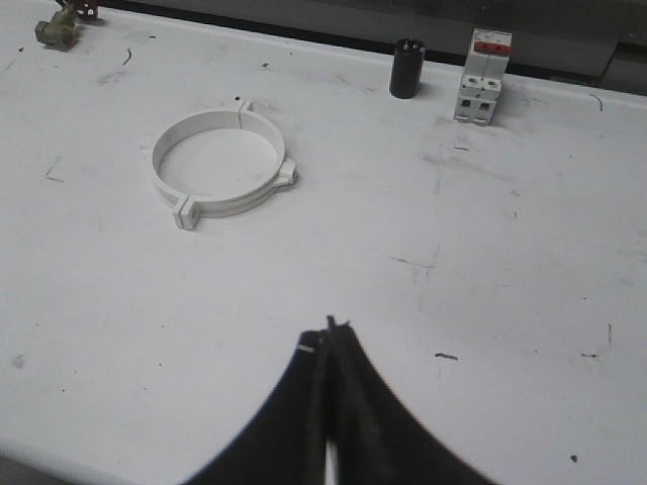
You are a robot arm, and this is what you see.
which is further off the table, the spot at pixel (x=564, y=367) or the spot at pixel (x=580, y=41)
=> The spot at pixel (x=580, y=41)
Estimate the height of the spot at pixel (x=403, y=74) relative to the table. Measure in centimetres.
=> Roughly 2.7 centimeters
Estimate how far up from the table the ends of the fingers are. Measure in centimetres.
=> Roughly 21.3 centimeters
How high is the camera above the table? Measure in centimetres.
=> Roughly 32.4 centimeters
